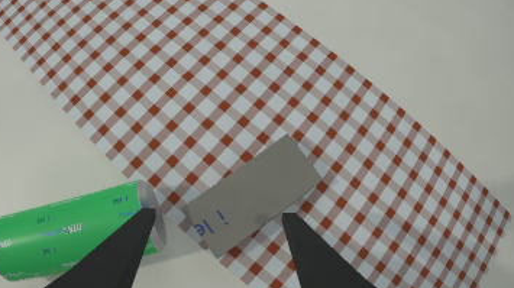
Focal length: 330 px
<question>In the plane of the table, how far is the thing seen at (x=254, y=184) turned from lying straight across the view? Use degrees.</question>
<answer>37°</answer>
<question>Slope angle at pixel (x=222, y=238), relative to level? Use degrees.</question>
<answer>0°</answer>
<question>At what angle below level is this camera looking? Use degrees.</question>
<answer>74°</answer>
